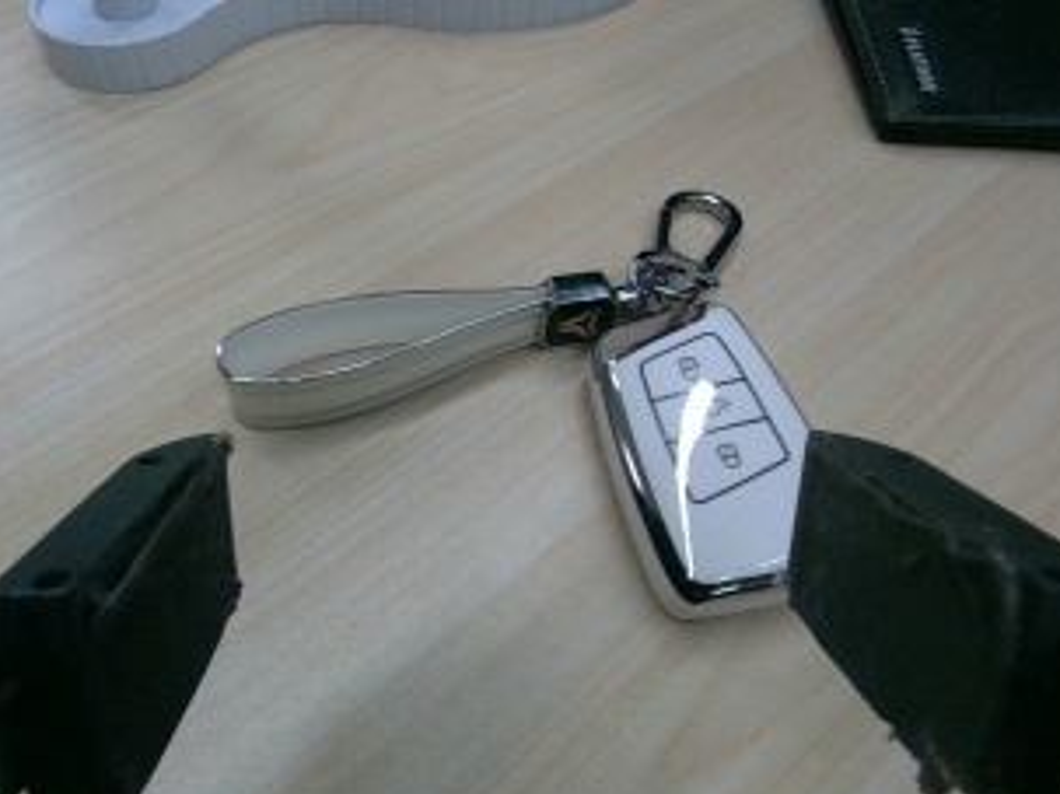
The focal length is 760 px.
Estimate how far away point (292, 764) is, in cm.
12.9
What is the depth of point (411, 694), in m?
0.135
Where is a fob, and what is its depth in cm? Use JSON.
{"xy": [704, 428], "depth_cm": 15.2}
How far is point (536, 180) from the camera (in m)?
0.214
